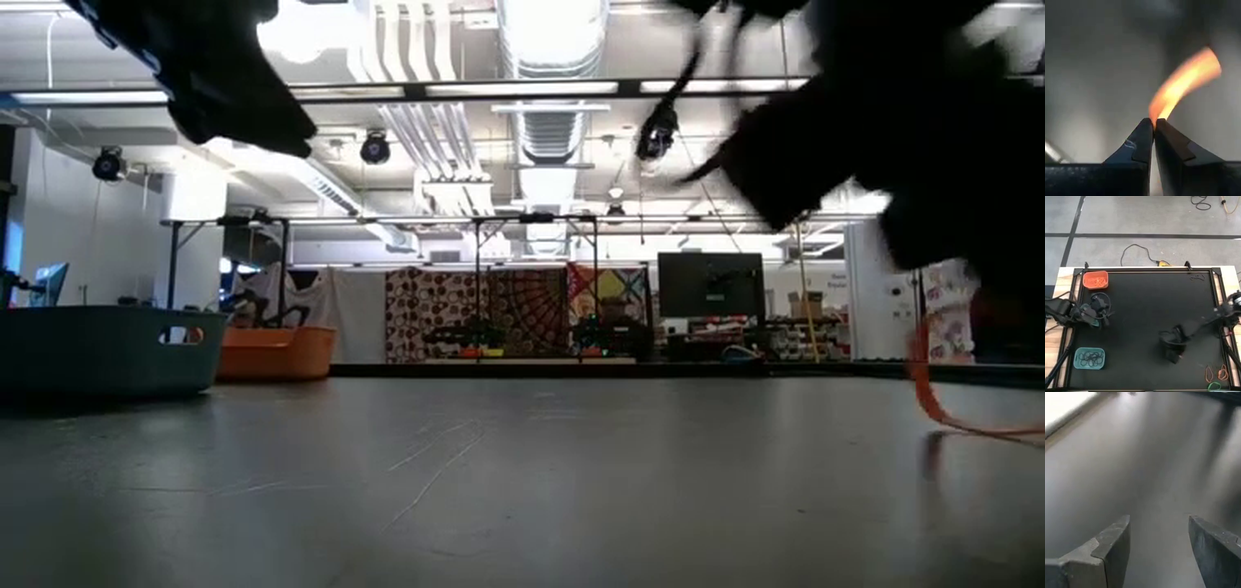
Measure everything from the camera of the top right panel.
Question: how much deeper in the frame is the spot at pixel 1112,73 than the spot at pixel 1072,12
Answer in centimeters.
Answer: around 2.1 cm

Question: Let me know the depth of the spot at pixel 1162,50. Answer in centimeters.
Answer: around 12.1 cm

Question: How far would I have to move to get from the spot at pixel 1069,51 to the spot at pixel 1112,73 in a straight line? Answer in centimeters.
Answer: around 3.9 cm

Question: Measure the spot at pixel 1072,12 to the spot at pixel 1047,90, straight line. Answer in centimeters.
Answer: around 8.9 cm

Question: am i right that the spot at pixel 1069,51 is further from camera than the spot at pixel 1047,90
Answer: no

